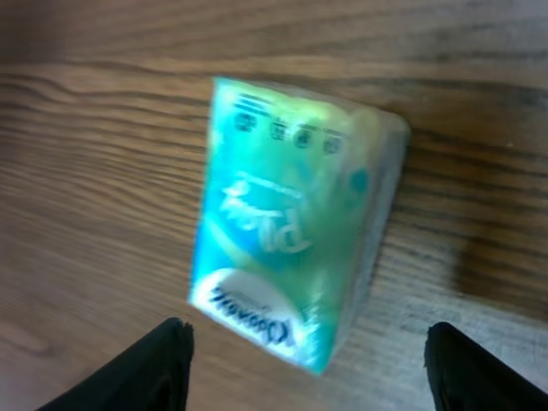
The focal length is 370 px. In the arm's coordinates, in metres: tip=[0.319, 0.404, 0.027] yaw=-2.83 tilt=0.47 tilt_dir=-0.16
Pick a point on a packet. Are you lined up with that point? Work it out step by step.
Packet: at (306, 148)
Going straight down, the gripper lands at: (320, 335)
Error right in the picture ≈ -0.003 m
Error up in the picture ≈ 0.049 m
Picture right, in the arm's axes = (cos(yaw), sin(yaw)) = (cos(-2.83), sin(-2.83)) = (-0.952, -0.307)
Picture up, in the arm's axes = (-sin(yaw), cos(yaw)) = (0.307, -0.952)
Move = error right * picture right + error up * picture up = -0.003 * (-0.952, -0.307) + 0.049 * (0.307, -0.952) = (0.018, -0.046) m
New position = tip + move = (0.319, 0.404) + (0.018, -0.046) = (0.337, 0.358) m
Distance to move = sqrt(0.018^2 + (-0.046)^2) = 0.049 m
Lined up (within 0.02 m)? 0.049 >= 0.02, so no
